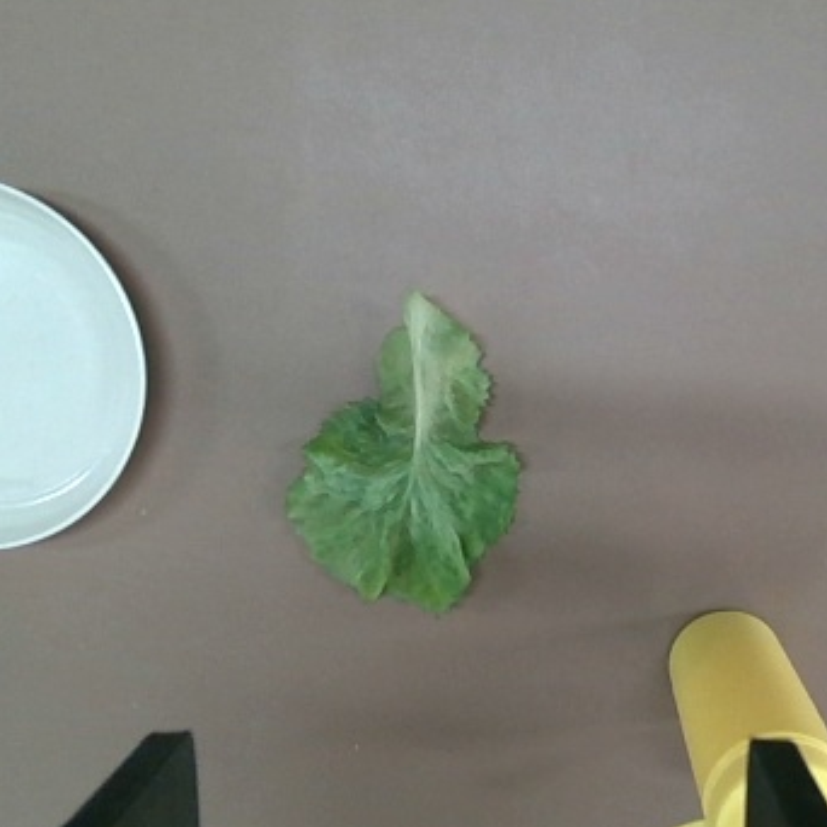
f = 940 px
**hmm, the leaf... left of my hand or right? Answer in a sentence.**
The answer is left.

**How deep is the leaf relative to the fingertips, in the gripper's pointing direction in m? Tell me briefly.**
Looks like 0.341 metres.

